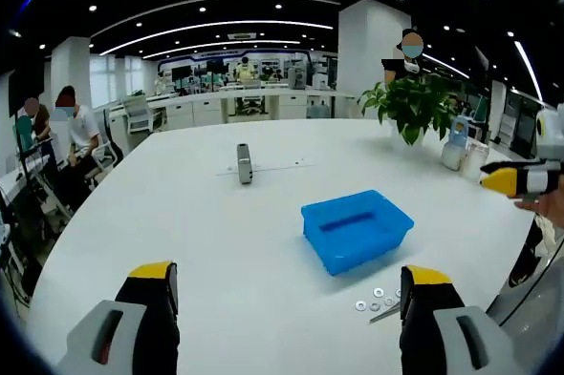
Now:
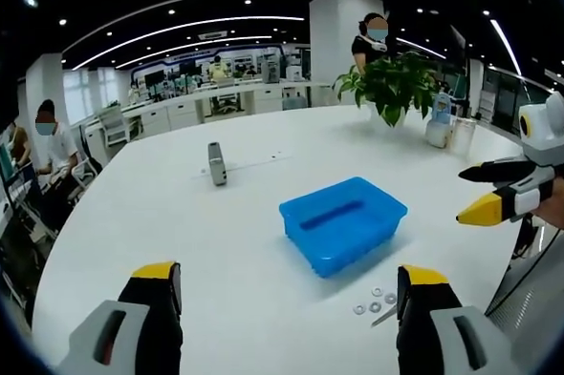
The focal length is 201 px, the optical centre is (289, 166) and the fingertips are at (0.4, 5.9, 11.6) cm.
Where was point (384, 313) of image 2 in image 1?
[382, 312]
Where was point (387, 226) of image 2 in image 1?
[394, 237]
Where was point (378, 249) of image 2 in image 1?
[383, 256]
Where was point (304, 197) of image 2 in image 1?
[323, 203]
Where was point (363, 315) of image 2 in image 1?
[364, 312]
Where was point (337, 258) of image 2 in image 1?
[348, 258]
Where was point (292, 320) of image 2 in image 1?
[301, 311]
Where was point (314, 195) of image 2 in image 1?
[332, 202]
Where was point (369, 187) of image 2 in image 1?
[382, 200]
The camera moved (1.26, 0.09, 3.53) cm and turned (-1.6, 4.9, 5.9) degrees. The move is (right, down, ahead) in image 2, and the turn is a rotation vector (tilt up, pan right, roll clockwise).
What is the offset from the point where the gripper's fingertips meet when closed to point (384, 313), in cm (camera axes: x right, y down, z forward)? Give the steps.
In image 1: (382, 312)
Lens distortion: too large to triangulate
Estimated depth ≈ 17.5 cm
Right of the camera ≈ 11.6 cm
Down from the camera ≈ 18.0 cm
Offset = (right, down, depth) - fingertips = (11.6, 18.0, 17.5) - (0.4, 5.9, 11.6) = (11.2, 12.1, 5.9) cm
Would the fingertips close on that exact spot? no
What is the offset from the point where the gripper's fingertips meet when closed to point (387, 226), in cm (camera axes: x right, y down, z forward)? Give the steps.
In image 1: (394, 237)
Lens distortion: too large to triangulate
Estimated depth ≈ 25.8 cm
Right of the camera ≈ 14.3 cm
Down from the camera ≈ 8.8 cm
Offset = (right, down, depth) - fingertips = (14.3, 8.8, 25.8) - (0.4, 5.9, 11.6) = (13.9, 2.9, 14.2) cm
Would the fingertips close on that exact spot? no
